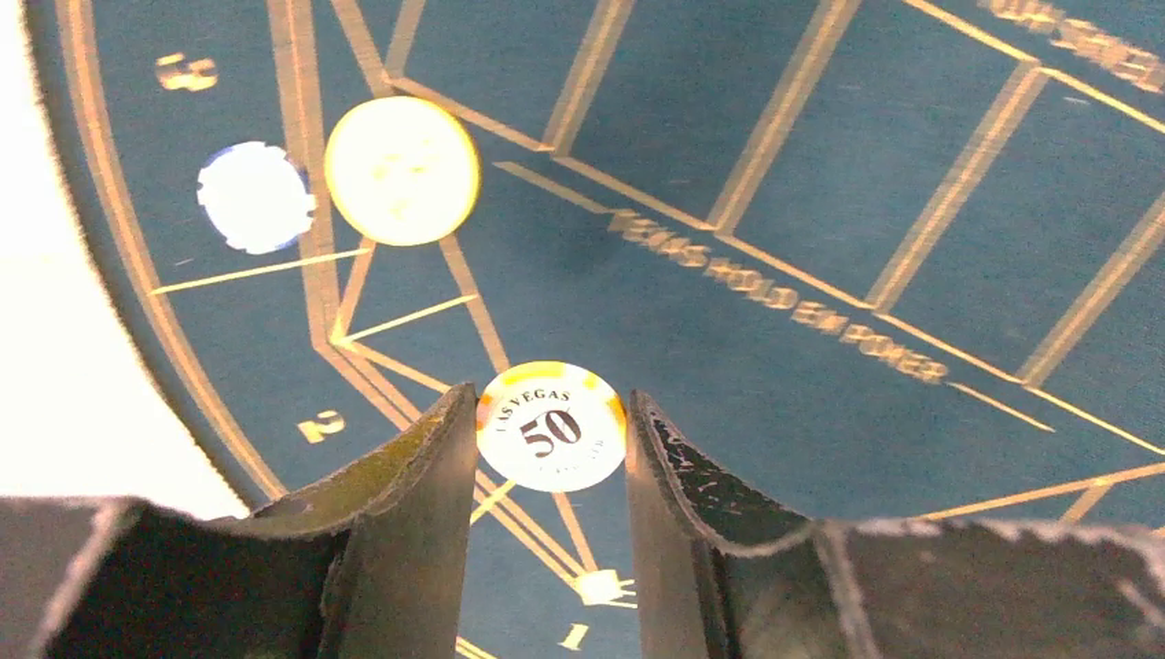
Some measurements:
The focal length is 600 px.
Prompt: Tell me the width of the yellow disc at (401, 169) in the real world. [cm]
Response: 5.8 centimeters.

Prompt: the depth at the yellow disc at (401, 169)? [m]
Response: 0.208 meters.

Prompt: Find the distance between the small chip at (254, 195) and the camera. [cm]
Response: 22.1 centimeters.

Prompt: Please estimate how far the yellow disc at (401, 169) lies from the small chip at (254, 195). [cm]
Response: 6.1 centimeters.

